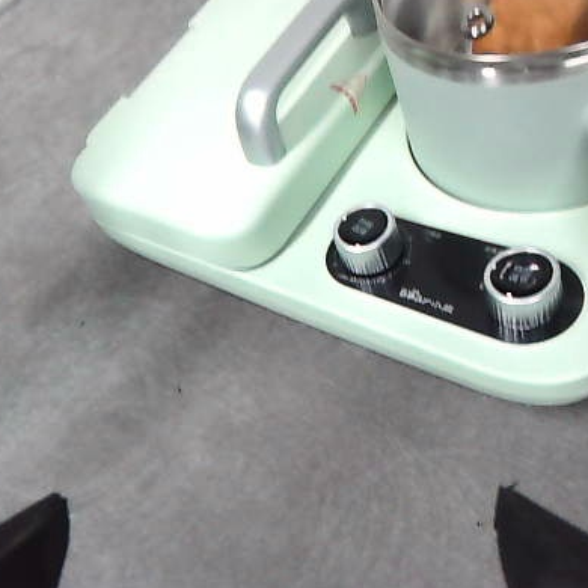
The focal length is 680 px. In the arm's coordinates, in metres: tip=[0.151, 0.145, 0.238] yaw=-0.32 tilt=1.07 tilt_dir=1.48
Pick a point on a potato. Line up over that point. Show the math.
Potato: at (545, 14)
Going straight down, the gripper lands: below the picture
Error right in the picture ~ 0.095 m
Error up in the picture ~ 0.253 m
Picture right, in the arm's axes = (cos(yaw), sin(yaw)) = (cos(-0.32), sin(-0.32)) = (0.949, -0.315)
Picture up, in the arm's axes = (-sin(yaw), cos(yaw)) = (0.315, 0.949)
Move = error right * picture right + error up * picture up = 0.095 * (0.949, -0.315) + 0.253 * (0.315, 0.949) = (0.170, 0.210) m
Goal = tip + move = (0.151, 0.145) + (0.170, 0.210) = (0.321, 0.355) m
Length of the move = sqrt(0.170**2 + 0.210**2) = 0.270 m
Lined up before the move (within 0.02 m)? 0.270 >= 0.02, so no
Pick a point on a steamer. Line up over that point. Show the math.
Steamer: at (539, 121)
Going straight down, the gripper lands: below the picture
Error right in the picture ~ 0.082 m
Error up in the picture ~ 0.210 m
Picture right, in the arm's axes = (cos(yaw), sin(yaw)) = (cos(-0.32), sin(-0.32)) = (0.949, -0.315)
Picture up, in the arm's axes = (-sin(yaw), cos(yaw)) = (0.315, 0.949)
Move = error right * picture right + error up * picture up = 0.082 * (0.949, -0.315) + 0.210 * (0.315, 0.949) = (0.144, 0.173) m
Goal = tip + move = (0.151, 0.145) + (0.144, 0.173) = (0.295, 0.318) m
Length of the move = sqrt(0.144**2 + 0.173**2) = 0.225 m
Lined up before the move (within 0.02 m)? 0.225 >= 0.02, so no
